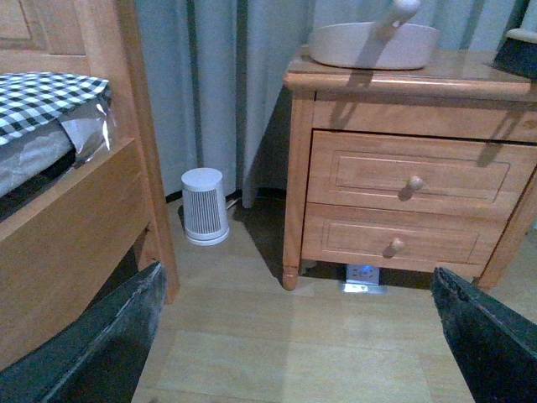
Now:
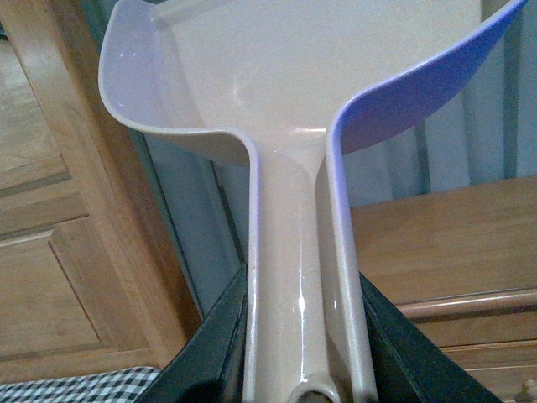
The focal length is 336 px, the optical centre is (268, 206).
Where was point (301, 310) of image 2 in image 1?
out of view
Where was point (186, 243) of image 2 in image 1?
hidden
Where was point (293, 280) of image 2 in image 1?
out of view
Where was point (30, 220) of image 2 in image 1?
out of view
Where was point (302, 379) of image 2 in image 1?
out of view
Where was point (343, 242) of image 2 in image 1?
moved
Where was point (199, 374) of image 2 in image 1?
on the gripper
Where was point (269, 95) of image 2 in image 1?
out of view
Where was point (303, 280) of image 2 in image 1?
out of view
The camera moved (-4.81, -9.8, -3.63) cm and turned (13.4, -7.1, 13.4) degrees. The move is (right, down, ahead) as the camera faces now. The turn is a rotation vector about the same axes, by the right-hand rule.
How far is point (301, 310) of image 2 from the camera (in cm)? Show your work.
Same point in image 1: out of view, so can't triangulate
Depth ≈ 9.0 cm
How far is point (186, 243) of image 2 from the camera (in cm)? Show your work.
Same point in image 1: hidden, so can't triangulate
Depth ≈ 90.2 cm
